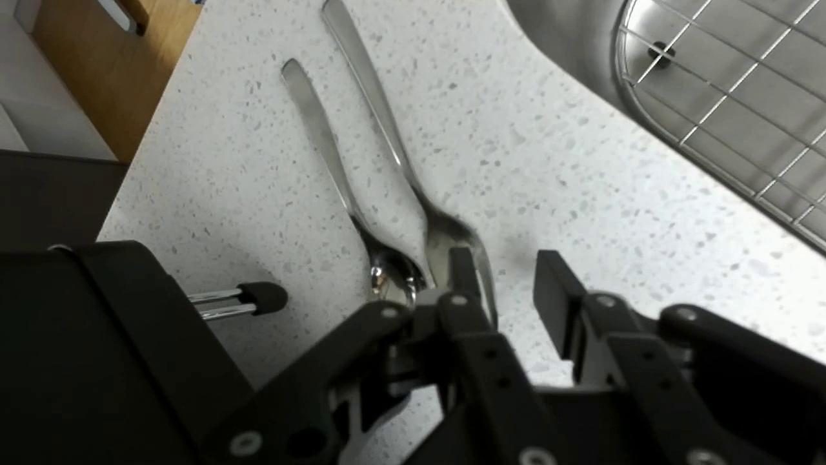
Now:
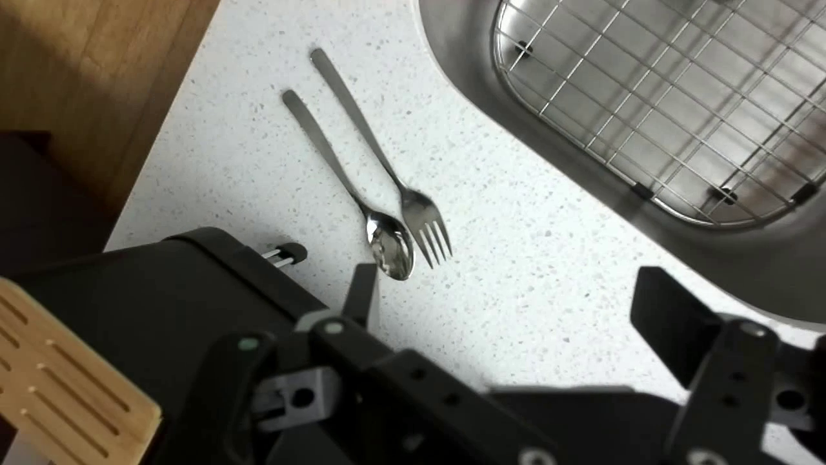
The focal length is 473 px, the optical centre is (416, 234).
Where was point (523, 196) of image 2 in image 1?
[650, 238]
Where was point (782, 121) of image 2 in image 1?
out of view
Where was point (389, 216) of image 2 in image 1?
[403, 255]
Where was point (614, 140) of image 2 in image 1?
[809, 186]
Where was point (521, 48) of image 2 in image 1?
[658, 51]
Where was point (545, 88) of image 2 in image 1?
[692, 108]
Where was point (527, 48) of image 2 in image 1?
[667, 51]
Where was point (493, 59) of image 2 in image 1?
[614, 68]
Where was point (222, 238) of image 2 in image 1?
[134, 257]
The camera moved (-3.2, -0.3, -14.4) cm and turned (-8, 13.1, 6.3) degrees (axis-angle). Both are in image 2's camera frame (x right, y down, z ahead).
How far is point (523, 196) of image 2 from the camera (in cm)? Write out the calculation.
Same point in image 1: (650, 238)
Lens distortion: small
With the camera's turn undone = (650, 238) rotated by (8, -13.1, -6.3) degrees = (525, 155)
Shift in y = 155 - 196 = -41 px
Pixels from centre = 155 - 234 = -79 px
Depth = (focal length * move down - pixels from centre * move ahead) / shift = (473 * (-0.3) - (-79) * (-14.4)) / (-41) = (-141.9 - 1137.6) / (-41) = -1279.5 / (-41) = 31.2 cm
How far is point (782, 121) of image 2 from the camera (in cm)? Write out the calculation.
Same point in image 1: out of view, so can't triangulate
Depth ≈ 46.4 cm
